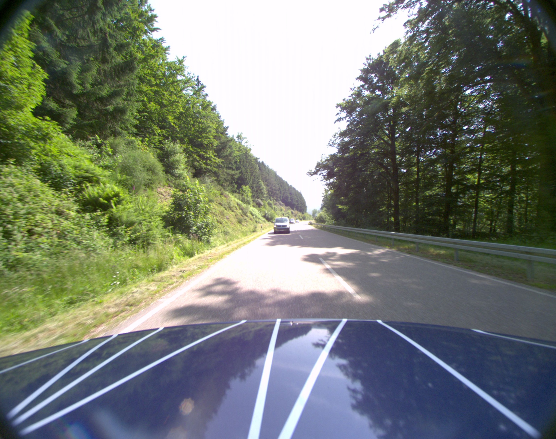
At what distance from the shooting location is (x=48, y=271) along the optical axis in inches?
188

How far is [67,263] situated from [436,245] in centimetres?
1207

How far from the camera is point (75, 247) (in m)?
5.86

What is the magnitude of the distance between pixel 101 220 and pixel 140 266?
284 cm

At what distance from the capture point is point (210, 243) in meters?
12.5

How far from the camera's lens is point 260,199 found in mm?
72452

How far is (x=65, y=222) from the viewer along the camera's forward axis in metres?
6.29

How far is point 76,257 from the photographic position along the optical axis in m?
5.38

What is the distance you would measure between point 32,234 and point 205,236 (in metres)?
7.24

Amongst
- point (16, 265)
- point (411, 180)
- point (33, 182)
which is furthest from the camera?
point (411, 180)

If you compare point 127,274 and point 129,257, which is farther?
point 129,257

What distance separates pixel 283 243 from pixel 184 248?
20.9 feet

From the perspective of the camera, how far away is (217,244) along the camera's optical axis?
13.4m

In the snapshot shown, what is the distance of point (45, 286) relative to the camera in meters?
4.47

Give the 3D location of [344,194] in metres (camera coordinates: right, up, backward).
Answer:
(10.31, 4.27, -30.64)

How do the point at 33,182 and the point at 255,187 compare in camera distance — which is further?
the point at 255,187

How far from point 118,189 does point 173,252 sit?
4.21 metres

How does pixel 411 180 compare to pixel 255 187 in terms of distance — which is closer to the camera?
pixel 411 180

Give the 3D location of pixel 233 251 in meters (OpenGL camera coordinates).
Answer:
(-2.47, -1.63, -10.64)

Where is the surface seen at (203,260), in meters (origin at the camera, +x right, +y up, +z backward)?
(-3.23, -1.64, -8.31)

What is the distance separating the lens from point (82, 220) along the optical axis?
6535 millimetres

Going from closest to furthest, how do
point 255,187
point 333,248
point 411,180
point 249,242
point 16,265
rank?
point 16,265, point 333,248, point 249,242, point 411,180, point 255,187

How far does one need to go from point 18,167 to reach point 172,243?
212 inches
